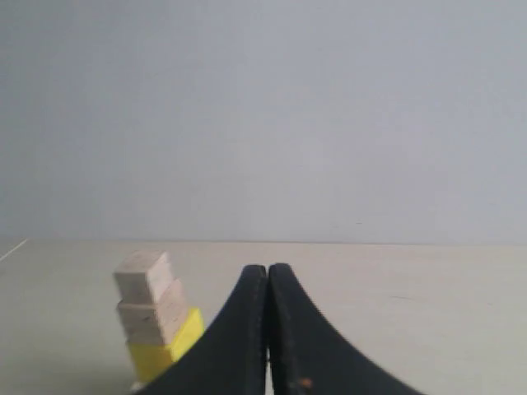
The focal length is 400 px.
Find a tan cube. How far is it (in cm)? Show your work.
Position in the image: (143, 276)
Edges: (114, 277), (173, 277)
Apparent size = 173 - 114 = 59 px
Physical size ≈ 5.9 cm
Distance from the camera = focal length × physical size / apparent size = 400 × 5.9 / 59 = 40.0 cm
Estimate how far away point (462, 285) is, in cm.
61.9
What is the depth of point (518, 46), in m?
0.547
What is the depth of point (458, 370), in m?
0.492
